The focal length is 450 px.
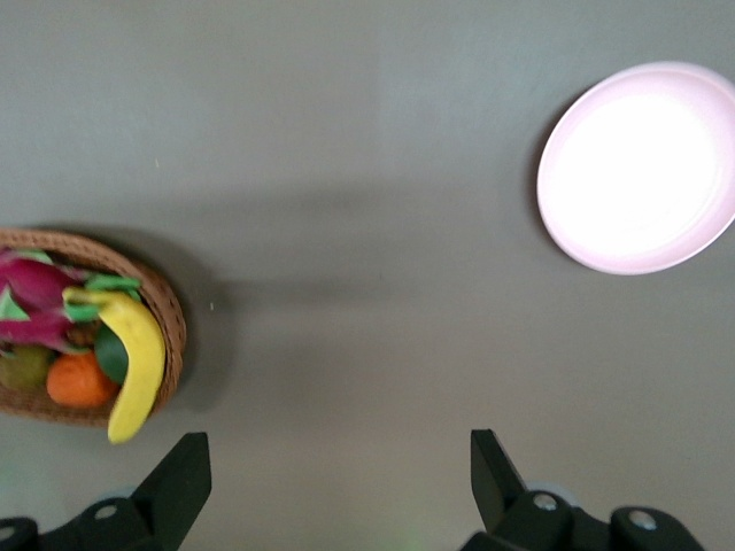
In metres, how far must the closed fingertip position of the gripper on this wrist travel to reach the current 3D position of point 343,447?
0.46

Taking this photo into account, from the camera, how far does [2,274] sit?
17.92 inches

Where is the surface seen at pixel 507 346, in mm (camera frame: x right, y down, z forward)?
(160, 81, 520)

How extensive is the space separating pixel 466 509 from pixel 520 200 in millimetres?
415

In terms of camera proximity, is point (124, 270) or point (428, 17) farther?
point (124, 270)

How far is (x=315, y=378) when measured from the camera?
0.56 metres

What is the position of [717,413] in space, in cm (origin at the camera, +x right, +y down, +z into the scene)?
(40.5, 16.0, 51.4)

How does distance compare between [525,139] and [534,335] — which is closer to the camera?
[525,139]

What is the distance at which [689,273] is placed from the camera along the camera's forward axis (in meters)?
0.47

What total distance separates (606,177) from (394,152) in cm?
21.7

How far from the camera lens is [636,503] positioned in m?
0.56

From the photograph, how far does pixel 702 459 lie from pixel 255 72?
2.245 feet

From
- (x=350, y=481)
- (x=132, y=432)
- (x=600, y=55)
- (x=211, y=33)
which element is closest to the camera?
(x=600, y=55)

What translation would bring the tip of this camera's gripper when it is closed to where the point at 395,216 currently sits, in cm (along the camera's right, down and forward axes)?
(3.9, -12.7, 32.7)

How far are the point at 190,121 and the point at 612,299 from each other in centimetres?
50.6

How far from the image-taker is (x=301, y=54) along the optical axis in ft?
1.49

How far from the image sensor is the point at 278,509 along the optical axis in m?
0.63

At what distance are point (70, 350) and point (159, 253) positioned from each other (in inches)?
5.61

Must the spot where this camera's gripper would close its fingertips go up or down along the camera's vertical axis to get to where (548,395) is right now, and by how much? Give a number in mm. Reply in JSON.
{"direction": "down", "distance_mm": 83}

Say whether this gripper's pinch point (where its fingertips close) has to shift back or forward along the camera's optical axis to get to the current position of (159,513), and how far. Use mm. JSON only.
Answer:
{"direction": "back", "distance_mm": 49}

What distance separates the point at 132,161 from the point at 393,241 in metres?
0.31

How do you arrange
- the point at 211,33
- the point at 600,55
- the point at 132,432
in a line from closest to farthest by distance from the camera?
the point at 600,55, the point at 211,33, the point at 132,432

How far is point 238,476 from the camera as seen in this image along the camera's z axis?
2.050 ft

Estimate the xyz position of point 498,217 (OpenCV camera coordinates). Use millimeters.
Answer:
(138, -64, 478)

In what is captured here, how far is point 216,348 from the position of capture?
567 millimetres

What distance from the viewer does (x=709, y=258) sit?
465 mm

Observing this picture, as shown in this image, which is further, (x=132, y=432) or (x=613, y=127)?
(x=132, y=432)
